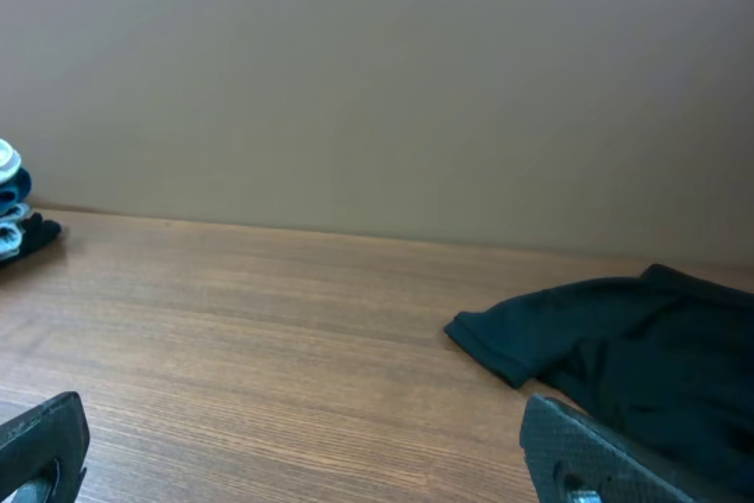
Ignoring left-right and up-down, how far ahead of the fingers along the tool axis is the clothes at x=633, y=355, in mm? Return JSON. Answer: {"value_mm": 231}
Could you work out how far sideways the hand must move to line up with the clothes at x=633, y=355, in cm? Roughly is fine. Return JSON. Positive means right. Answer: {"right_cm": 26}
